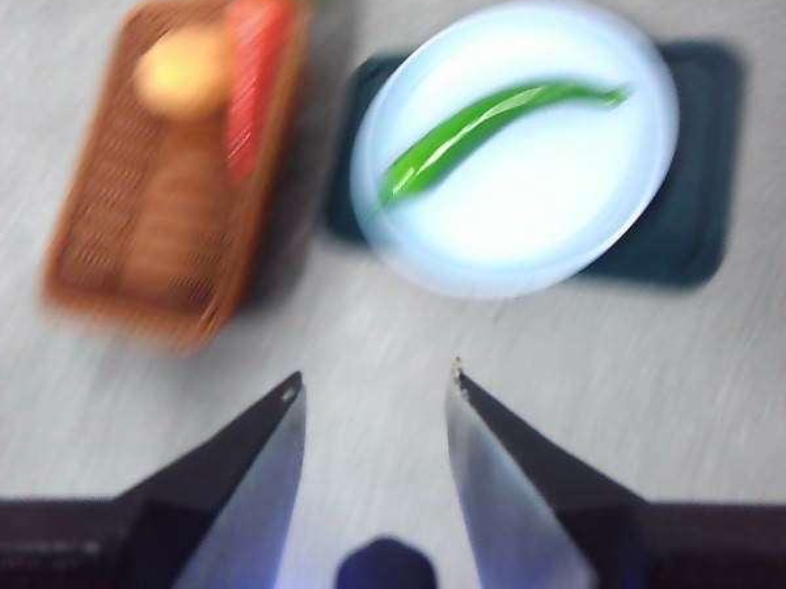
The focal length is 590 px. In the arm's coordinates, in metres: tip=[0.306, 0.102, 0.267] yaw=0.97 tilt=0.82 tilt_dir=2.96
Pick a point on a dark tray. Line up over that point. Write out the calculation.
Dark tray: pixel (673, 248)
Where the gripper would land: (538, 456)
Error right in the picture ≈ 0.088 m
Error up in the picture ≈ 0.114 m
Picture right, in the arm's axes = (cos(yaw), sin(yaw)) = (cos(0.97), sin(0.97)) = (0.565, 0.825)
Picture up, in the arm's axes = (-sin(yaw), cos(yaw)) = (-0.825, 0.565)
Move = error right × picture right + error up × picture up = 0.088 × (0.565, 0.825) + 0.114 × (-0.825, 0.565) = (-0.044, 0.137) m
Goal = tip + move = (0.306, 0.102) + (-0.044, 0.137) = (0.262, 0.239) m
Length of the move = √((-0.044)² + 0.137²) = 0.144 m
Already lined up (within 0.02 m)? 0.144 ≥ 0.02, so no
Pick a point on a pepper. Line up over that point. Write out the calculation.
Pepper: pixel (449, 143)
Where the gripper would land: (538, 456)
Error right in the picture ≈ -0.034 m
Error up in the picture ≈ 0.194 m
Picture right, in the arm's axes = (cos(yaw), sin(yaw)) = (cos(0.97), sin(0.97)) = (0.565, 0.825)
Picture up, in the arm's axes = (-sin(yaw), cos(yaw)) = (-0.825, 0.565)
Move = error right × picture right + error up × picture up = -0.034 × (0.565, 0.825) + 0.194 × (-0.825, 0.565) = (-0.179, 0.082) m
Goal = tip + move = (0.306, 0.102) + (-0.179, 0.082) = (0.127, 0.184) m
Length of the move = √((-0.179)² + 0.082²) = 0.197 m
Already lined up (within 0.02 m)? 0.197 ≥ 0.02, so no
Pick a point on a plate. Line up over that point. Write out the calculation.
Plate: pixel (533, 206)
Where the gripper would land: (538, 456)
Error right in the picture ≈ 0.013 m
Error up in the picture ≈ 0.153 m
Picture right, in the arm's axes = (cos(yaw), sin(yaw)) = (cos(0.97), sin(0.97)) = (0.565, 0.825)
Picture up, in the arm's axes = (-sin(yaw), cos(yaw)) = (-0.825, 0.565)
Move = error right × picture right + error up × picture up = 0.013 × (0.565, 0.825) + 0.153 × (-0.825, 0.565) = (-0.119, 0.097) m
Goal = tip + move = (0.306, 0.102) + (-0.119, 0.097) = (0.187, 0.199) m
Length of the move = √((-0.119)² + 0.097²) = 0.154 m
Already lined up (within 0.02 m)? 0.154 ≥ 0.02, so no
